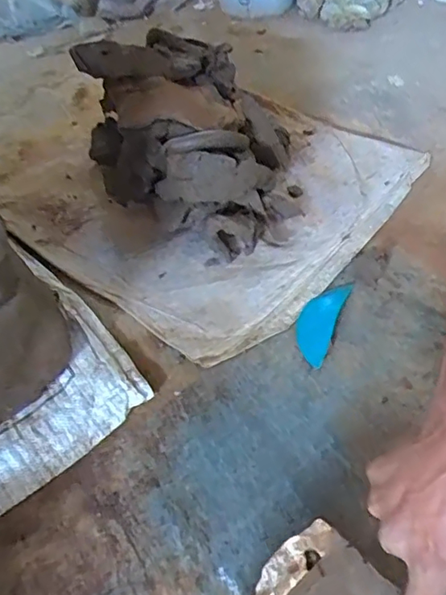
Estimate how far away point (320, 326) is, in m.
0.614
